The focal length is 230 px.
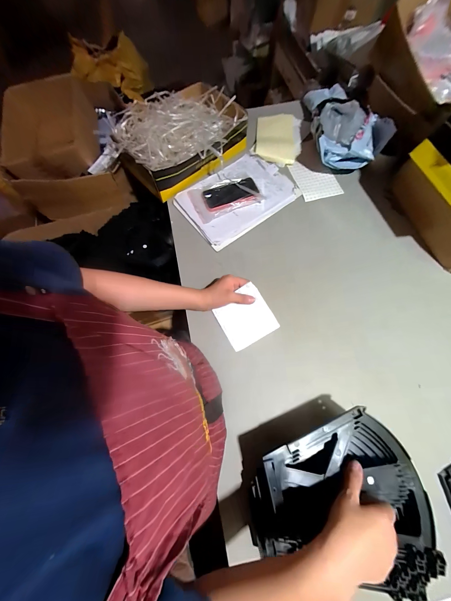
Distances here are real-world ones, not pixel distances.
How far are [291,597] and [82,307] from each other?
1.261 ft

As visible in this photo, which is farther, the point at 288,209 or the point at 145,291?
the point at 288,209

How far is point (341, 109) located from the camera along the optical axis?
2.180 ft

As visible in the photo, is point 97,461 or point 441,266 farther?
point 441,266

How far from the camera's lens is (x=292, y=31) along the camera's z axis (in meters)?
1.05

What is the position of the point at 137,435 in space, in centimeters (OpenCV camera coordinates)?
(-7.5, 11.5, 19.3)

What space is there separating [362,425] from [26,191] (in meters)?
1.12

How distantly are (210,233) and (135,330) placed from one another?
412 millimetres

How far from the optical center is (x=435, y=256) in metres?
0.59

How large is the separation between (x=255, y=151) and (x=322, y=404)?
72.1cm

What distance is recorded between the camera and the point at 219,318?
53.7 centimetres

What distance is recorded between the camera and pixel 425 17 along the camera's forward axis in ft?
2.02

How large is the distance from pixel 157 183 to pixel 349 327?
0.64m

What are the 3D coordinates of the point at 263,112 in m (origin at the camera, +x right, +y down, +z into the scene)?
(0.138, -0.695, 0.834)

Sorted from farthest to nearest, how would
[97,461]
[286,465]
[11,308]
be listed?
[286,465], [11,308], [97,461]

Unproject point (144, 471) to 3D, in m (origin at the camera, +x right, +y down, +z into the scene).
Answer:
(-0.064, 0.135, 0.179)

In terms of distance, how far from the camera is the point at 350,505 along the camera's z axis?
30.7 cm

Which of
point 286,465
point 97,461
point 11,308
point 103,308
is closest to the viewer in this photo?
point 97,461

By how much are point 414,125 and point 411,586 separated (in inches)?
37.00

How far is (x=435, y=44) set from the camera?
25.28 inches

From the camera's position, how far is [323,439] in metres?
0.39

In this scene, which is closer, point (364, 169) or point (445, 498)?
point (445, 498)

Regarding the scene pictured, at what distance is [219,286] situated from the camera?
510 mm
